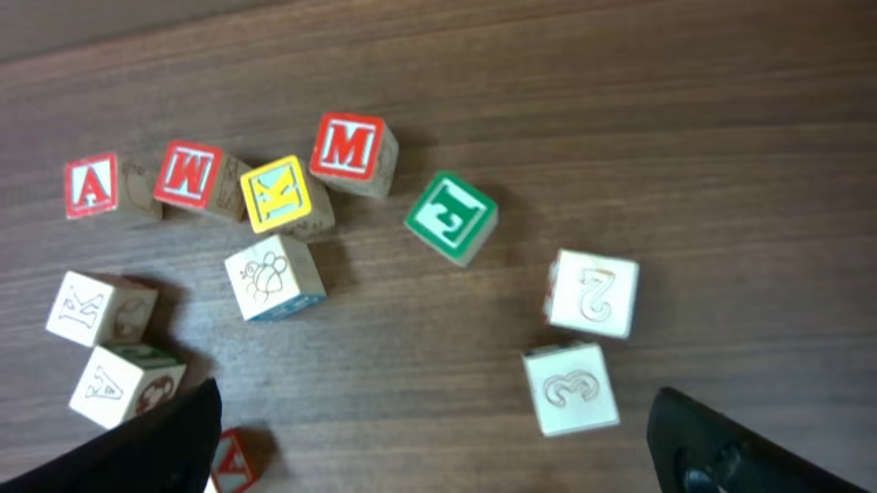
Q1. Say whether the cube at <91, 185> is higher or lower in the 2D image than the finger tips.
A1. higher

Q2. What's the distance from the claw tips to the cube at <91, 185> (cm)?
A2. 22.5

